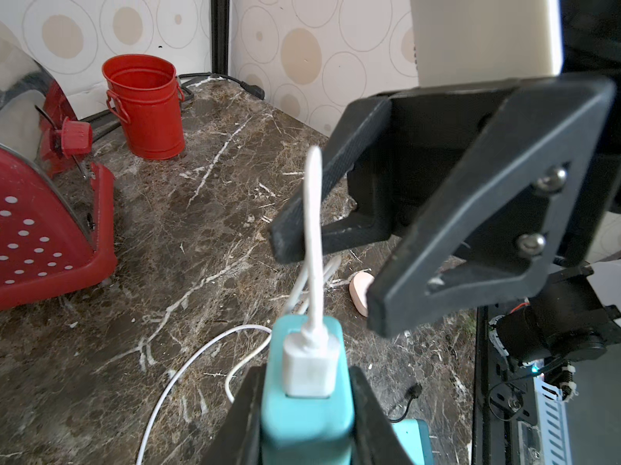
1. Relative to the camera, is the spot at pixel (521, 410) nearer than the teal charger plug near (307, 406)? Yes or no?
no
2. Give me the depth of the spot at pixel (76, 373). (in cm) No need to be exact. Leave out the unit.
26
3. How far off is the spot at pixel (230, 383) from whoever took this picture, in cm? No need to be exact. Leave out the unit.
29
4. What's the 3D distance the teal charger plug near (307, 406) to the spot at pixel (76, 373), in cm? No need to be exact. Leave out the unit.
31
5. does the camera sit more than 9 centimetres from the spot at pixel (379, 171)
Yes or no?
yes
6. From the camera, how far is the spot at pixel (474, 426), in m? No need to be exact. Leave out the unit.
0.34
